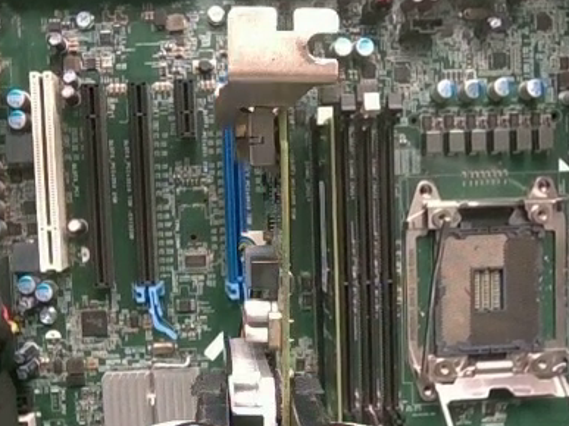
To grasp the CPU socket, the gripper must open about 7.7 cm.
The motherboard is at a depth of 26.6 cm.
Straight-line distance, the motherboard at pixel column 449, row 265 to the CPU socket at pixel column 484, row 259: 1.7 cm.
